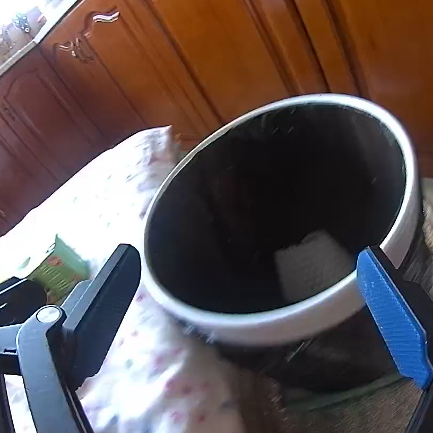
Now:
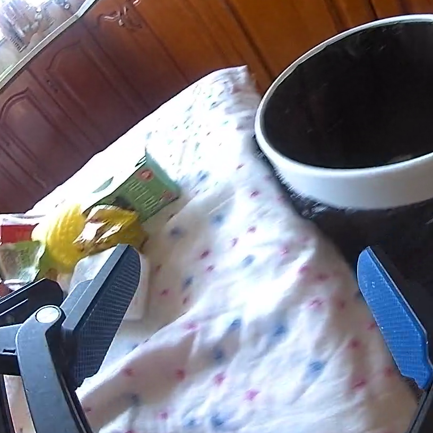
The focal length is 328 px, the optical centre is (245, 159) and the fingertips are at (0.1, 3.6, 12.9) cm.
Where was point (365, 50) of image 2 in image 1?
[272, 133]
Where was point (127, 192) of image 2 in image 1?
[41, 275]
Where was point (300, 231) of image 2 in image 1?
[175, 342]
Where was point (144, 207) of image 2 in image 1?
[58, 288]
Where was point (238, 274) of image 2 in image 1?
[122, 373]
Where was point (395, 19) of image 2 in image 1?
[306, 100]
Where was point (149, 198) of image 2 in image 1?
[62, 280]
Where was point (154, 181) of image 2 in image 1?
[63, 267]
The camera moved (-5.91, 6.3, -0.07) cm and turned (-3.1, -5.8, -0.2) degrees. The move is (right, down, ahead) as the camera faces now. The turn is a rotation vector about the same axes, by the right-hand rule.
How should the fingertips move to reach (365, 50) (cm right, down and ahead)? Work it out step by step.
Same point in image 1: (272, 133)
Lens distortion: too large to triangulate
Depth by eye ≈ 27.7 cm
Right of the camera ≈ 11.1 cm
Down from the camera ≈ -10.0 cm
Offset = (right, down, depth) - fingertips = (11.1, -10.0, 27.7) - (0.1, 3.6, 12.9) = (11.0, -13.6, 14.8) cm
Between the fingers? no
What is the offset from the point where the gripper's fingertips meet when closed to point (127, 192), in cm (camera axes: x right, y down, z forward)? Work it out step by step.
Same point in image 1: (41, 275)
Lens distortion: too large to triangulate
Depth by eye ≈ 26.7 cm
Right of the camera ≈ -10.1 cm
Down from the camera ≈ 2.9 cm
Offset = (right, down, depth) - fingertips = (-10.1, 2.9, 26.7) - (0.1, 3.6, 12.9) = (-10.2, -0.7, 13.8) cm
Between the fingers? no
